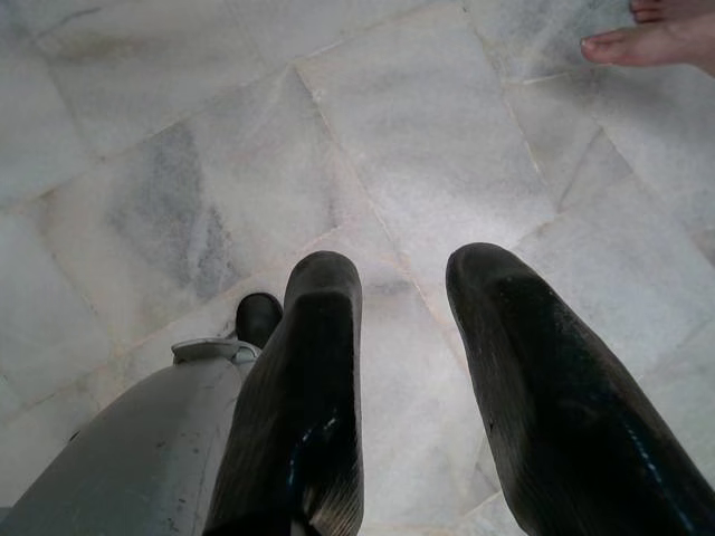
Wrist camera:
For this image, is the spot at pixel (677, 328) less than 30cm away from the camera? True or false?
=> false
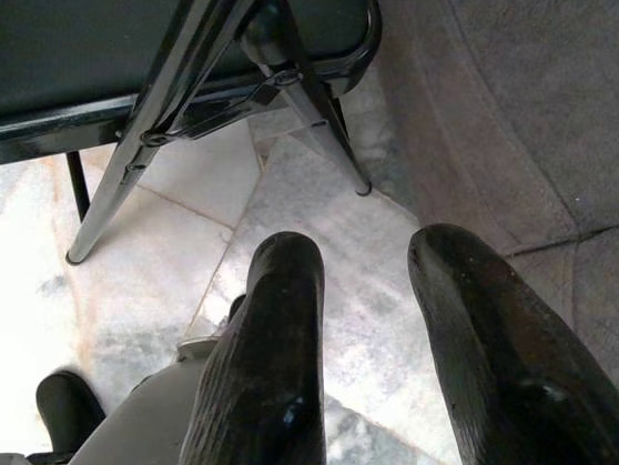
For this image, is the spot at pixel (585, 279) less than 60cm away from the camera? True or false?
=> true
